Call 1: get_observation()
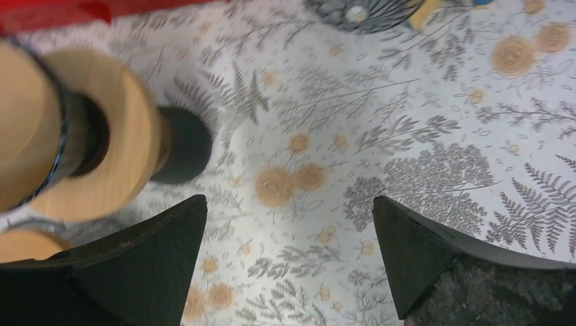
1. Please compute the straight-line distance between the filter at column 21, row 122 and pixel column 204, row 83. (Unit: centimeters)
22.0
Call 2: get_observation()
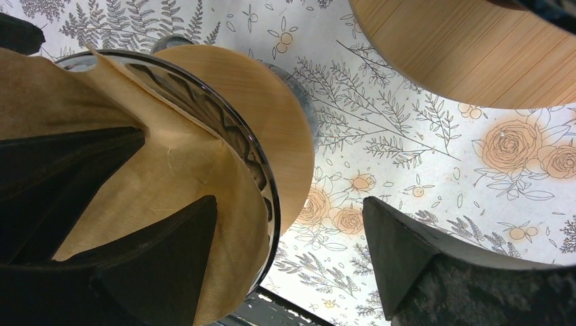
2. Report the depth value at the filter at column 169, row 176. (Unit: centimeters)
14.2
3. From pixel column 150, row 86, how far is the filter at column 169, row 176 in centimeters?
5.2
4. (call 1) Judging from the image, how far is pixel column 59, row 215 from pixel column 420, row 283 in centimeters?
22.9
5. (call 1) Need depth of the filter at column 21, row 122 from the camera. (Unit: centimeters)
13.2
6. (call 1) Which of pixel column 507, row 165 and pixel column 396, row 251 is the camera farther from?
pixel column 507, row 165
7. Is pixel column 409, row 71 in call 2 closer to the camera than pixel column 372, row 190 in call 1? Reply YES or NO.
YES
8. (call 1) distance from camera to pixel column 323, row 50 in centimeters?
31.9
